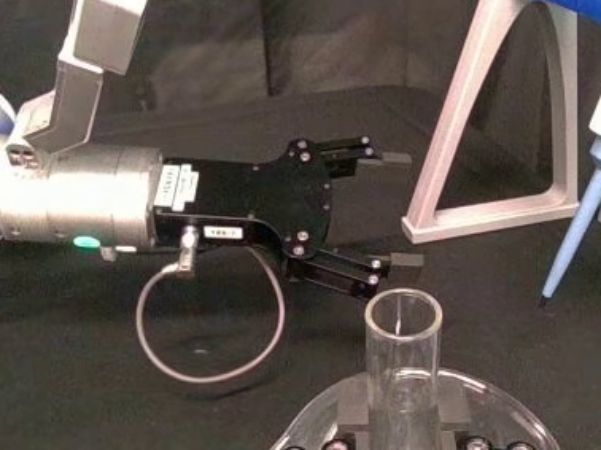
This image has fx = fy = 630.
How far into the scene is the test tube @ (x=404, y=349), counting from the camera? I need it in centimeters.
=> 13.5 centimeters
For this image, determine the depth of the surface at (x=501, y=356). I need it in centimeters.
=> 41.0 centimeters
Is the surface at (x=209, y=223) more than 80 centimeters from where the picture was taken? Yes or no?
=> No
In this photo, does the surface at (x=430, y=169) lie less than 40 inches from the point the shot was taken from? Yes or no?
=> Yes
